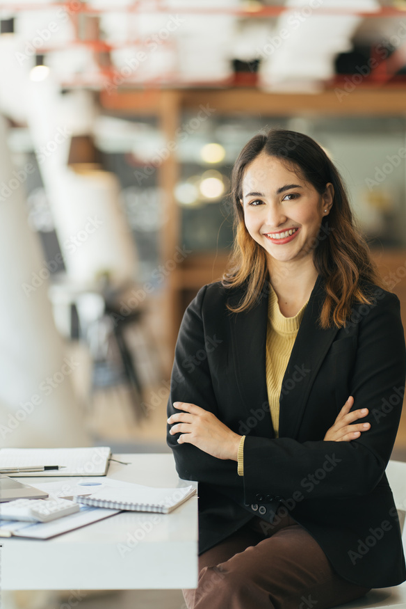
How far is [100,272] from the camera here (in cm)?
777

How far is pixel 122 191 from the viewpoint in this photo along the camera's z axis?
10.8 metres

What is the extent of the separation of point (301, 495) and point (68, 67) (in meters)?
6.53

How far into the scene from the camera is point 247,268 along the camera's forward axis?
2.16m

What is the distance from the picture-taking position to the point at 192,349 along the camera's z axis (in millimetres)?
2003

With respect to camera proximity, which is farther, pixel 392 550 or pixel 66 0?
pixel 66 0

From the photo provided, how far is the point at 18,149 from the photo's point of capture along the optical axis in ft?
37.4

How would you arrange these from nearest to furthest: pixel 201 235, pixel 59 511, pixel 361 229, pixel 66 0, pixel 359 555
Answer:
pixel 59 511, pixel 359 555, pixel 361 229, pixel 66 0, pixel 201 235

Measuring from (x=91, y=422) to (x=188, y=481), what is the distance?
16.2 ft

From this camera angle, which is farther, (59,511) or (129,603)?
(129,603)

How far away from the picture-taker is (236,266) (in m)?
2.22

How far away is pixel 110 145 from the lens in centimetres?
1064

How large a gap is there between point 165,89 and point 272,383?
695 centimetres

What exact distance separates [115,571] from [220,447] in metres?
0.50

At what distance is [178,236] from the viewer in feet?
27.6

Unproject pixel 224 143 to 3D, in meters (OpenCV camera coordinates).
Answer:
(0.27, -2.01, 8.86)

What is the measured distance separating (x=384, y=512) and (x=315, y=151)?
98 centimetres

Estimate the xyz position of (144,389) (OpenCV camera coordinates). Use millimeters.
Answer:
(-664, 970, 8229)

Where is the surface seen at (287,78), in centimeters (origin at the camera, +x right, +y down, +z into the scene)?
(91, -243, 763)

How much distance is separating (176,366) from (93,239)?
24.8 feet

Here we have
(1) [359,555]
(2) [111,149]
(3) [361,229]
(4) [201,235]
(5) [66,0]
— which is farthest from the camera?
(2) [111,149]

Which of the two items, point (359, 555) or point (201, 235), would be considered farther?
point (201, 235)

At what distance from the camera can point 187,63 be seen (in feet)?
24.7
